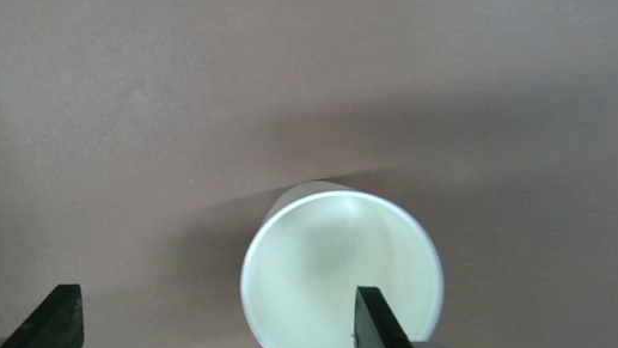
1. How far should I advance the hand so its fingertips are level with the cup at column 328, row 239?
9.2 centimetres.
2. what sideways move puts the gripper in line with the cup at column 328, row 239?
Right 5.5 centimetres.
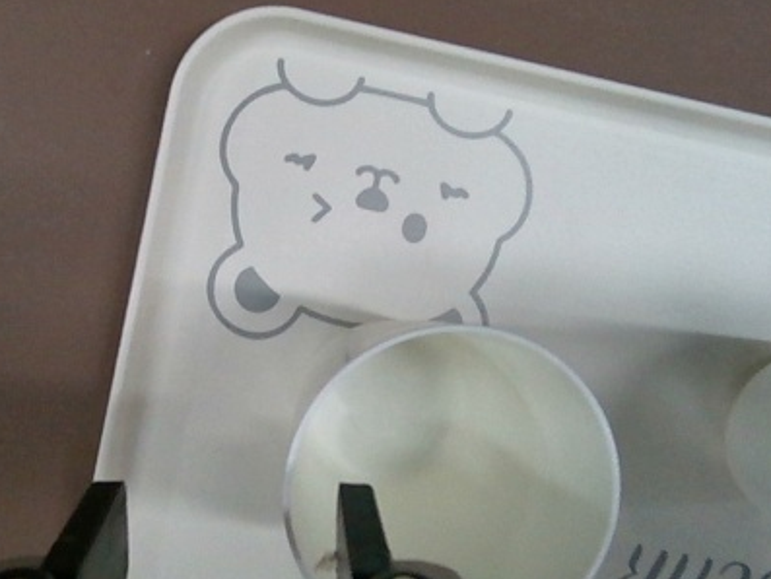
3. How far should I advance the hand so its fingertips are level with the cup at column 478, row 440?
7.3 centimetres.
4. what sideways move puts the gripper in line with the tray at column 354, row 173?
Right 3.6 centimetres.
